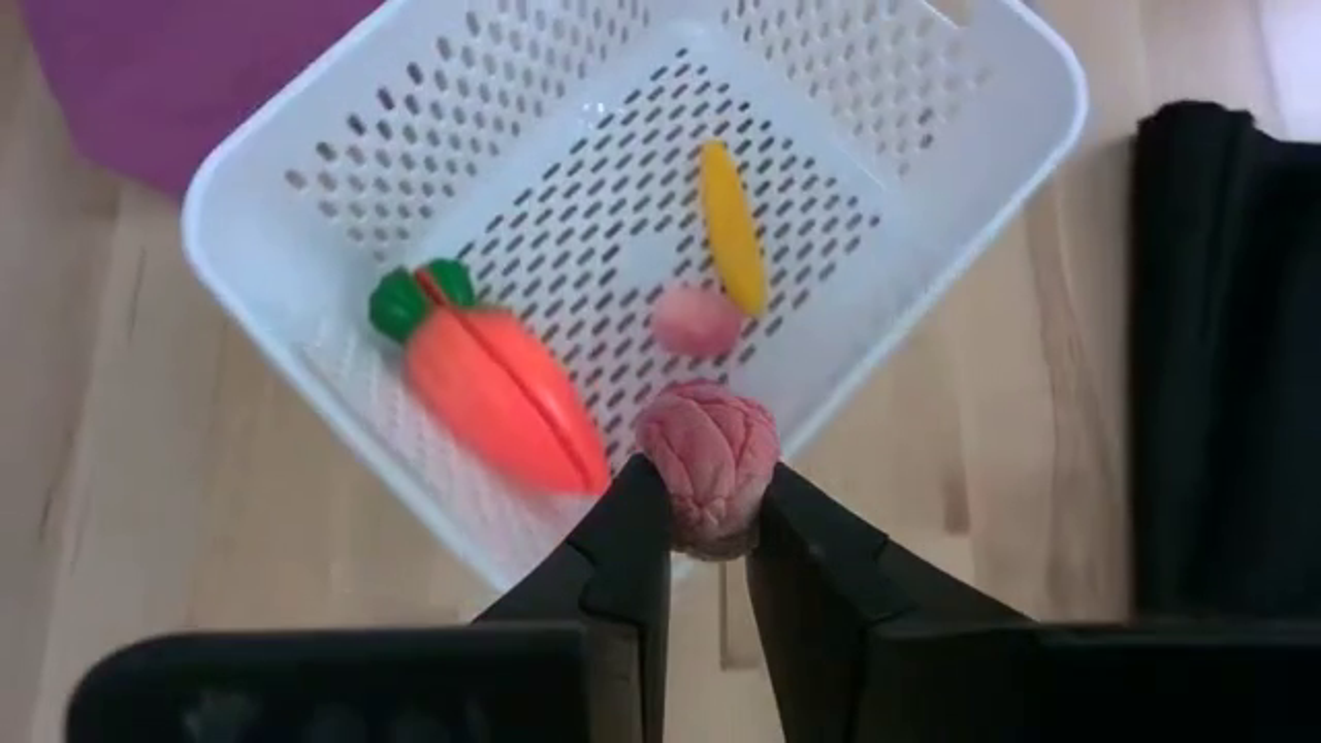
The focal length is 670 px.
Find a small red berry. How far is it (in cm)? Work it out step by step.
Pixel: (696, 320)
Edge pixels: (653, 315), (739, 330)
Span in the image = √((739 - 653)² + (330 - 315)²) = 87 px
Actual span ≈ 2.9 cm
Depth = focal length × actual span / span in the image = 670 × 2.9 / 87 = 22.3 cm
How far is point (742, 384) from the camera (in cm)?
23.0
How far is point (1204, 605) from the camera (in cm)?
21.8
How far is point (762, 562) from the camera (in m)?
0.095
